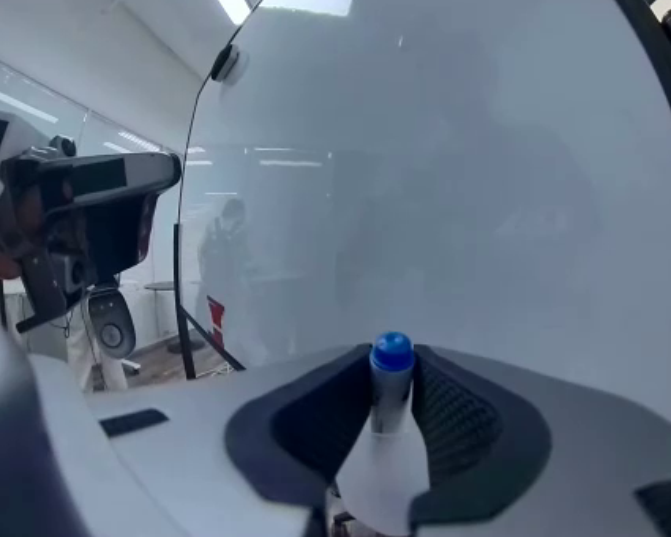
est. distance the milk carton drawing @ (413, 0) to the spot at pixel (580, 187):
not in the image
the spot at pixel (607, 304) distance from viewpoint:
7cm
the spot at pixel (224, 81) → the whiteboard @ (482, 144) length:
72cm
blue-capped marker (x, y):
(390, 371)
